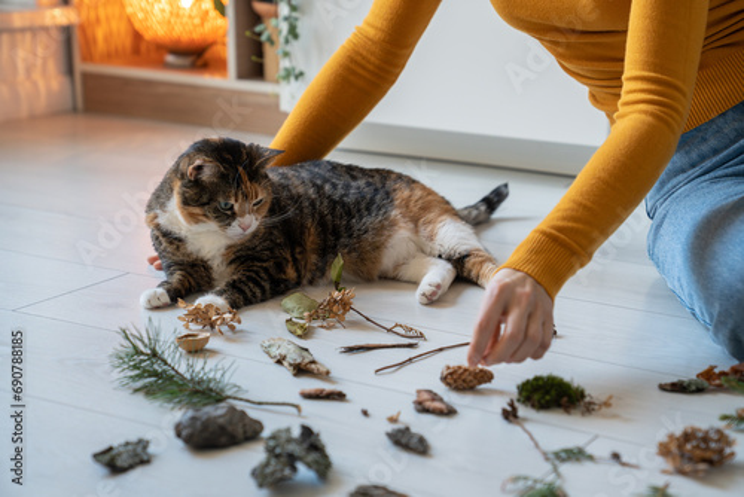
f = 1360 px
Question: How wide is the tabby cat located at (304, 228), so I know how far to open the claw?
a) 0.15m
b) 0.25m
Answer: a

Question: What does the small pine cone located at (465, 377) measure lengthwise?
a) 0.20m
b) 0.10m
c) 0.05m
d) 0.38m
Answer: c

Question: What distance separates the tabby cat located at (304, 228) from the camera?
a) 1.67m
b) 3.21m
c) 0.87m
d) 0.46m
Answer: a

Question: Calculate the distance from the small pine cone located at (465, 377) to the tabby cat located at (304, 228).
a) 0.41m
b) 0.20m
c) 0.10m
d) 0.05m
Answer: a

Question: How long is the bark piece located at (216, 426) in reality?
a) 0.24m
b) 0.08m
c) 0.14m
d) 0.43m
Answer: b

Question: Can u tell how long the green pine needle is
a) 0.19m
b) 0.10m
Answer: a

